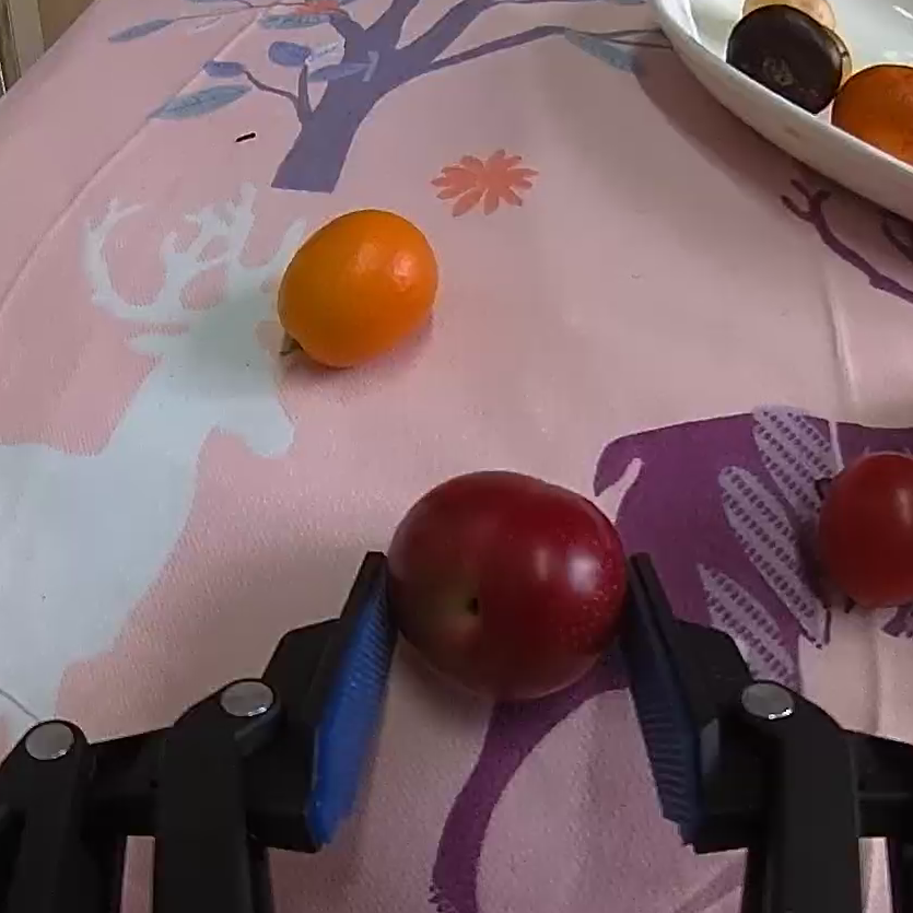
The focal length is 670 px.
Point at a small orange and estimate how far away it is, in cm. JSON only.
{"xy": [358, 302], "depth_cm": 15.1}
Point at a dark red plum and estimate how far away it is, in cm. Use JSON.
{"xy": [511, 581], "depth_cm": 9.9}
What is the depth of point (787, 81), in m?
0.190
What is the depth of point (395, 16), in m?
0.294
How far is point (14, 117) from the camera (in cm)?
26.2
